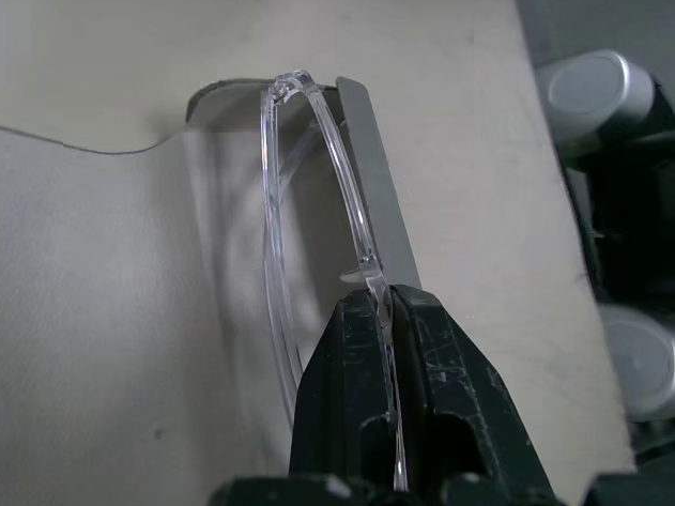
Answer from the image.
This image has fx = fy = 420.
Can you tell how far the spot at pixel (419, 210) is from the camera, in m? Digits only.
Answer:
0.169
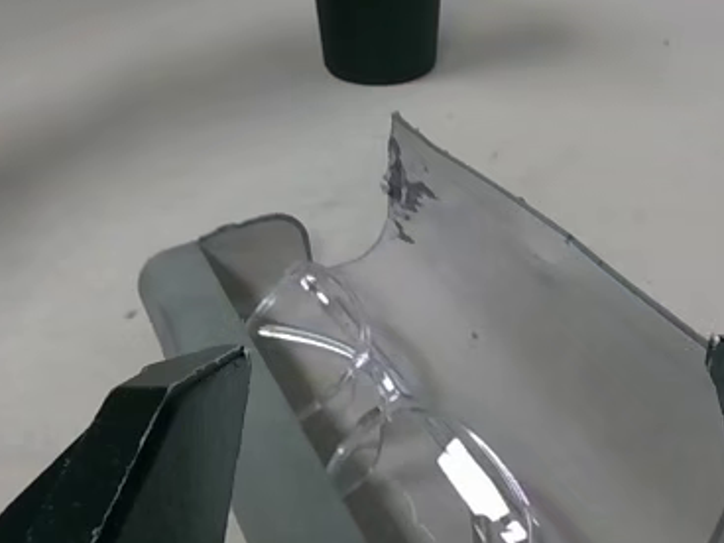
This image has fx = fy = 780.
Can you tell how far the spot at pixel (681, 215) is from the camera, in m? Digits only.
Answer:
0.282
